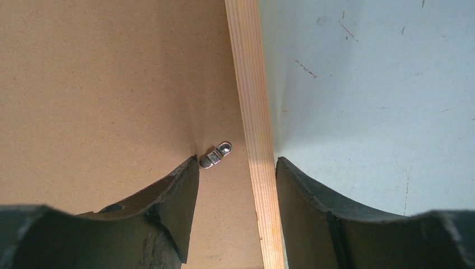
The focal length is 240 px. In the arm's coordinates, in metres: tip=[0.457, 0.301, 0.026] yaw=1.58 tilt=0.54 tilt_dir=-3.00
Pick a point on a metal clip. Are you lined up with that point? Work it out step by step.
Metal clip: pixel (222, 151)
Spot straight below the gripper: (237, 160)
Error right in the picture ≈ -0.009 m
Error up in the picture ≈ 0.006 m
Picture right, in the arm's axes = (cos(yaw), sin(yaw)) = (cos(1.58), sin(1.58)) = (-0.009, 1.000)
Picture up, in the arm's axes = (-sin(yaw), cos(yaw)) = (-1.000, -0.009)
Move = error right · picture right + error up · picture up = -0.009 · (-0.009, 1.000) + 0.006 · (-1.000, -0.009) = (-0.006, -0.009) m
Target = tip + move = (0.457, 0.301) + (-0.006, -0.009) = (0.451, 0.292) m
Distance to move = √((-0.006)² + (-0.009)²) = 0.011 m
Lined up (within 0.02 m)? 0.011 < 0.02, so yes
